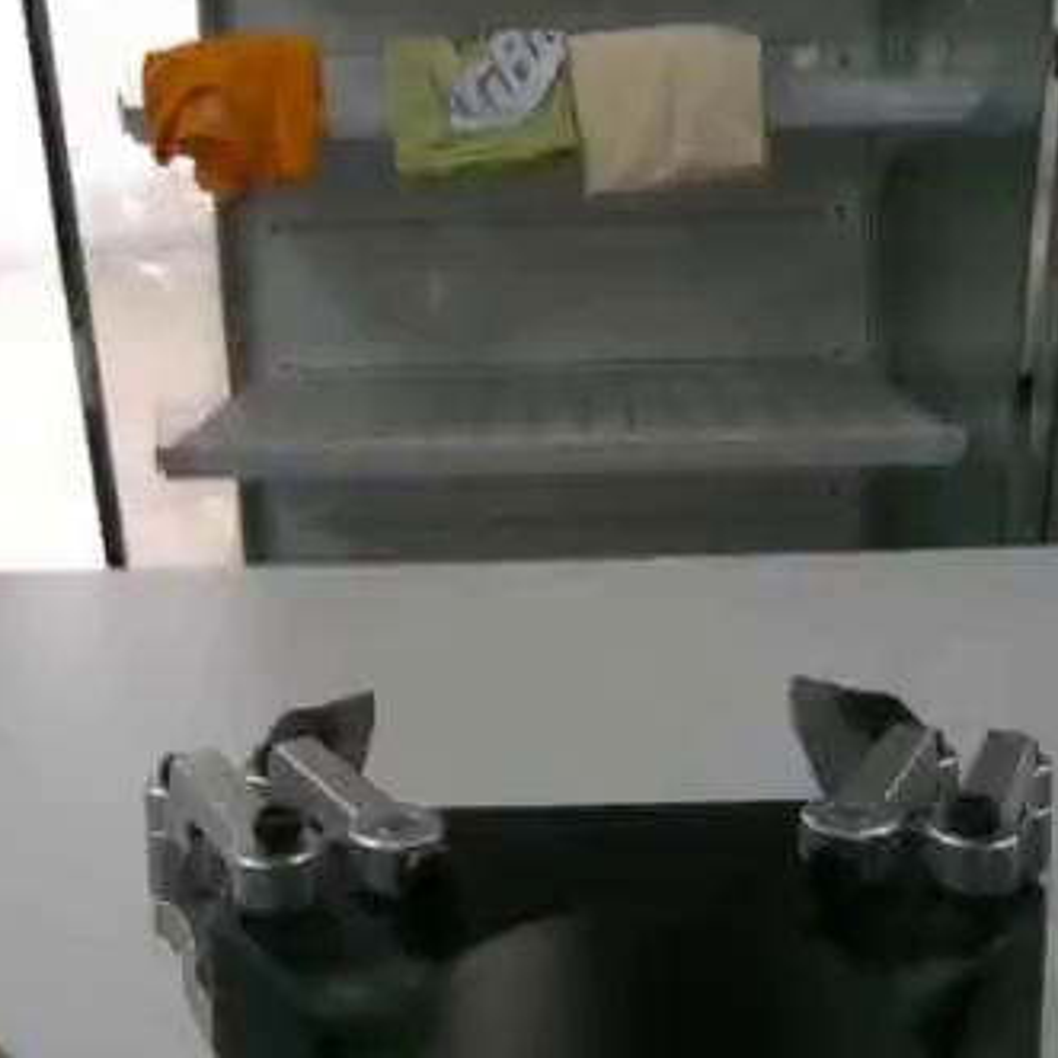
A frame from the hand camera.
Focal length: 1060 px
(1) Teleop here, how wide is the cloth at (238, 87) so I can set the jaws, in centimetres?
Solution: I'd say 18.0 centimetres.
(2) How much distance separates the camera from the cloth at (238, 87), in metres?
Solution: Approximately 1.072 metres.
